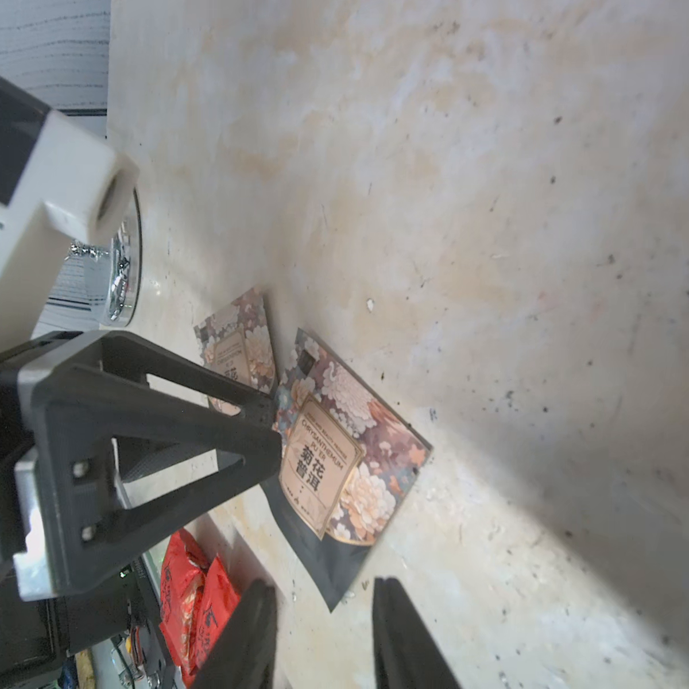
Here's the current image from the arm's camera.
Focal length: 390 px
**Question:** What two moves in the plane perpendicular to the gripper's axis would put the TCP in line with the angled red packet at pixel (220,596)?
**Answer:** 0.062 meters to the left, then 0.123 meters down

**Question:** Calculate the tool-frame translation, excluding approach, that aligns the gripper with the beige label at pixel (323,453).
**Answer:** 0.002 meters to the left, then 0.022 meters down

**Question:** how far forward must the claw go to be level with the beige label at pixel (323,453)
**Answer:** about 0.076 meters

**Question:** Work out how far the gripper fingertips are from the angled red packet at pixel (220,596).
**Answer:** about 0.161 meters

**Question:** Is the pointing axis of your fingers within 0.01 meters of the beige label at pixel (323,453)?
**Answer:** no

